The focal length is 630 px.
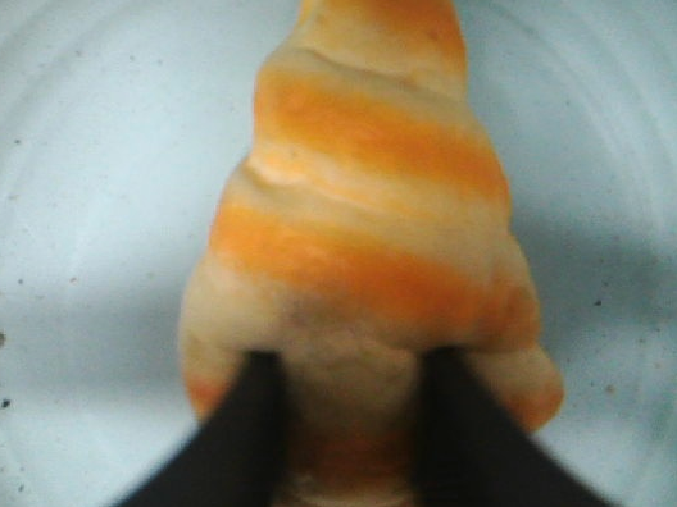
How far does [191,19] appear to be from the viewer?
13.2 centimetres

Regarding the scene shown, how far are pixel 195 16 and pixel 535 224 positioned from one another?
92mm

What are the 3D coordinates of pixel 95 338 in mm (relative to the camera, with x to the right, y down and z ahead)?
(-52, 18, 139)

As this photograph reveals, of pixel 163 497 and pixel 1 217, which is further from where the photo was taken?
pixel 1 217

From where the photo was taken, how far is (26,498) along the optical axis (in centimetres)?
14.1

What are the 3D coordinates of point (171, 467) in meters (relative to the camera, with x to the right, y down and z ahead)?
(-0.020, 0.026, 0.078)

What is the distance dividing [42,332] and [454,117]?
0.096 metres

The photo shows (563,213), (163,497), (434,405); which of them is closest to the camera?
(163,497)

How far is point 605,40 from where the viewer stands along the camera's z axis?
5.44 inches

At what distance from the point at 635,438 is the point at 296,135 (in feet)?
0.397

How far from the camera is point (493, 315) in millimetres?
112

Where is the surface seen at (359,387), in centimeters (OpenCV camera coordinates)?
(0.3, 2.2, 10.2)

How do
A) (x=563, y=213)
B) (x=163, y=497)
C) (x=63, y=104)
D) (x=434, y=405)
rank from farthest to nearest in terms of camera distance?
(x=563, y=213) → (x=63, y=104) → (x=434, y=405) → (x=163, y=497)

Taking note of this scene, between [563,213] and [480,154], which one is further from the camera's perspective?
[563,213]

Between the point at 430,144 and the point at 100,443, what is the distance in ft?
0.320

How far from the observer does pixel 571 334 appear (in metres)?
0.160

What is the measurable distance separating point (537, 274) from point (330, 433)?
0.076 m

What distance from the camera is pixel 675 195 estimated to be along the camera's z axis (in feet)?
0.490

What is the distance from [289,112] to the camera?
0.106 meters

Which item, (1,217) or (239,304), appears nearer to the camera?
(239,304)

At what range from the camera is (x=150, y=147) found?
0.135 meters

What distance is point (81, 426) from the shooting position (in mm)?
141
